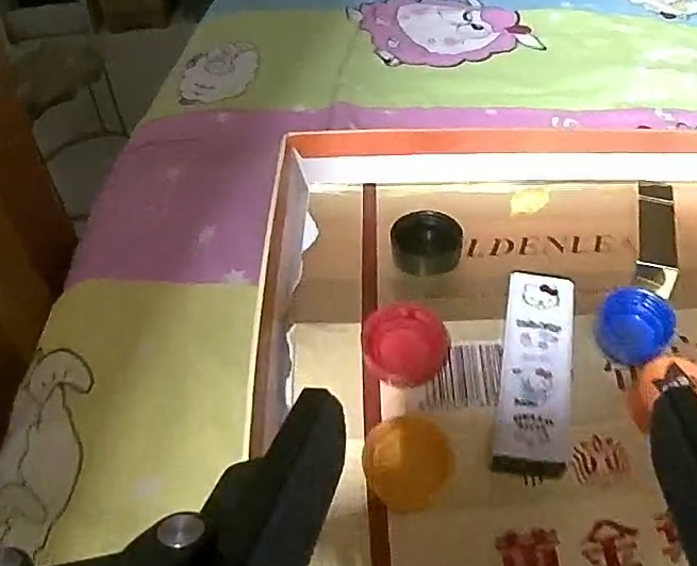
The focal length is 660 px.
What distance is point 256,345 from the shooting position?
21.9cm

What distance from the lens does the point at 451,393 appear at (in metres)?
0.230

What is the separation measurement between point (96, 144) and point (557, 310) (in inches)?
55.57

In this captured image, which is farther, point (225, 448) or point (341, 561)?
point (225, 448)

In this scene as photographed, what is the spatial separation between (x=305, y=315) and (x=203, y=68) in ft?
0.716

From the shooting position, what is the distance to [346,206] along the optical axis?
0.992 feet

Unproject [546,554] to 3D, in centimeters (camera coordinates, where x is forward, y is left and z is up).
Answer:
(19.3, -6.0, -9.0)

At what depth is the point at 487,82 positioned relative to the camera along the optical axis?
0.370m

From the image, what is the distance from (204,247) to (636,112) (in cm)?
25.0

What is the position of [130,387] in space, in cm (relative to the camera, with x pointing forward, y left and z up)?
(24.5, 8.7, -4.1)

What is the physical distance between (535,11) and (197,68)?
0.243 metres

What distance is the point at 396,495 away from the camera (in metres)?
0.201

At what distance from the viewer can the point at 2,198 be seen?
0.798ft

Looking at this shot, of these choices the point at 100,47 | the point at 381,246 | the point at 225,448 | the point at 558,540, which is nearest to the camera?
the point at 558,540

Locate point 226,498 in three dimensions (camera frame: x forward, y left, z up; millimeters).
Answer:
(94, 19, -32)

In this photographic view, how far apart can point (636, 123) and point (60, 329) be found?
0.317 meters

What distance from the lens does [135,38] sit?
1.729 metres

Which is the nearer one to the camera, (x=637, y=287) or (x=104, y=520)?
(x=104, y=520)

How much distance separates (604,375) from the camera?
228 millimetres

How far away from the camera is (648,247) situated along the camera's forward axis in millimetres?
246

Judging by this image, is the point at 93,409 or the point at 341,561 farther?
the point at 93,409

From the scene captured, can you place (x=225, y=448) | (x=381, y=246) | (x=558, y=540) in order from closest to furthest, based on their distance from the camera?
1. (x=558, y=540)
2. (x=225, y=448)
3. (x=381, y=246)

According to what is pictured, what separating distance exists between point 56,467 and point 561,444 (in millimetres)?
183
